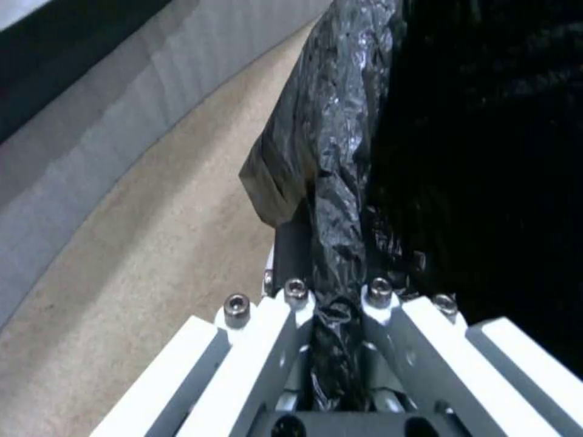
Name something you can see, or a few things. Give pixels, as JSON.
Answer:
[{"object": "black bag liner", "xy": [328, 164]}]

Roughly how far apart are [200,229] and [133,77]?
0.673ft

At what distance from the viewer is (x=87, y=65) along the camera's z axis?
1.157 ft

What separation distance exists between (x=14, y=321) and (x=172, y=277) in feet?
0.726

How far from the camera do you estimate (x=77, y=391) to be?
0.381 metres

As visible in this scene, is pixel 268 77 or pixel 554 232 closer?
pixel 554 232

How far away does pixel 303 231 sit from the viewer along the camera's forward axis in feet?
0.385

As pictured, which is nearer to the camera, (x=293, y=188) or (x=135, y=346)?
(x=293, y=188)

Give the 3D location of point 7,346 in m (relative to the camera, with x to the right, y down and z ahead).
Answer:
(-0.393, 0.133, 0.403)

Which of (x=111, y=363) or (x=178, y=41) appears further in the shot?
(x=178, y=41)

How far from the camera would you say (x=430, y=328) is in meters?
0.076

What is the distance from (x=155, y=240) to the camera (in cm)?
47.1

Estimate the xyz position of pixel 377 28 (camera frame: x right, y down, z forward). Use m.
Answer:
(0.035, -0.058, 0.120)

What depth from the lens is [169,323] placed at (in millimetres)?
418

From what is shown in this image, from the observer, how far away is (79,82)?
0.397 meters

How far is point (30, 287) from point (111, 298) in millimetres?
122

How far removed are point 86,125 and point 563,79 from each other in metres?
0.529

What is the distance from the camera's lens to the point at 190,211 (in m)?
0.494
